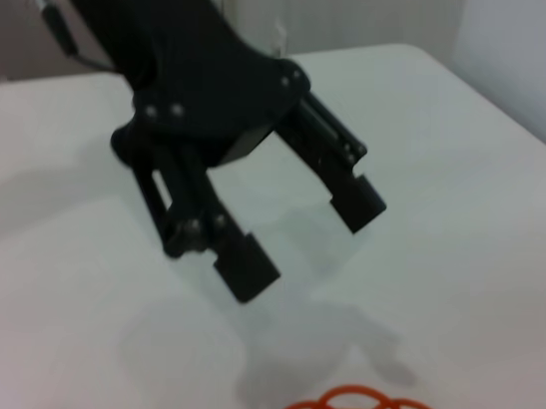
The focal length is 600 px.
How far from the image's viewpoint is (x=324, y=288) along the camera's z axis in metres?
0.41

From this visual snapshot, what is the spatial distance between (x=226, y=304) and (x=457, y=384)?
14.9 centimetres

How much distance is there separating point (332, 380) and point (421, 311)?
0.09 m

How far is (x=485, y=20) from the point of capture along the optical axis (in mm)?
664

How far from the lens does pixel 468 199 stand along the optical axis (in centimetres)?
50.2

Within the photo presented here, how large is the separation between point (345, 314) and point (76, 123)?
313 millimetres

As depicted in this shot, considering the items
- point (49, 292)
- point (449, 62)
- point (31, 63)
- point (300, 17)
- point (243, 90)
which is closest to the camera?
point (243, 90)

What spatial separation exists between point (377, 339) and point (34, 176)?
0.30m

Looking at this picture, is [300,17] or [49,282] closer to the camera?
[49,282]

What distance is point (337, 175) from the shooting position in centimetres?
27.1

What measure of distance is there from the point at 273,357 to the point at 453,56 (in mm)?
507

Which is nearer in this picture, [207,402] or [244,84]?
[244,84]

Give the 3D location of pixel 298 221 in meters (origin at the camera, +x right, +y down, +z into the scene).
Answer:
(0.020, 0.013, 0.464)

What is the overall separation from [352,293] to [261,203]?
11.4cm

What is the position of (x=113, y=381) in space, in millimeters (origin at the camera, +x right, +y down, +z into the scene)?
(-89, 99, 343)

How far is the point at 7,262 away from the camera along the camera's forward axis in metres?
0.41

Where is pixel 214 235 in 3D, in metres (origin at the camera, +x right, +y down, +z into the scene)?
(-0.021, 0.011, 0.220)

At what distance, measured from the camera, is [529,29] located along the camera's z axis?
1.978 ft

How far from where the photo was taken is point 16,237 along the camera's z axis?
430 millimetres

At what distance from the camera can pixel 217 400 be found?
33.7cm

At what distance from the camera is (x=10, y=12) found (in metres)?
1.72

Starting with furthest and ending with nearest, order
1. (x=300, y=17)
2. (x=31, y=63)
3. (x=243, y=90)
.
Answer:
1. (x=31, y=63)
2. (x=300, y=17)
3. (x=243, y=90)

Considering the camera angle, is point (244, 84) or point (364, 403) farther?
point (364, 403)
